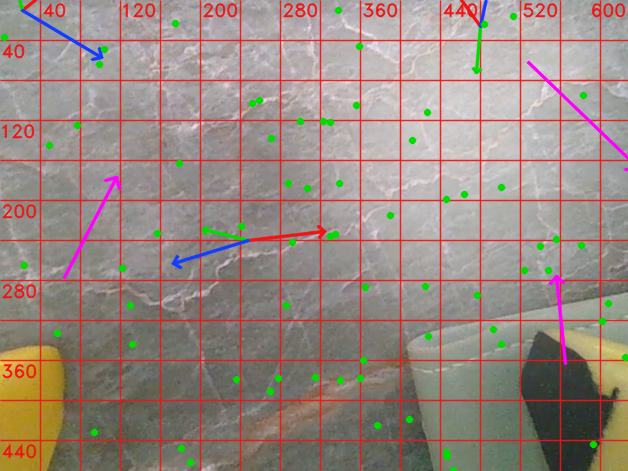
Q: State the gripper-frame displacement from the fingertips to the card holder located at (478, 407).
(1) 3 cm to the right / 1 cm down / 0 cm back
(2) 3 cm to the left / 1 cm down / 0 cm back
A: 1
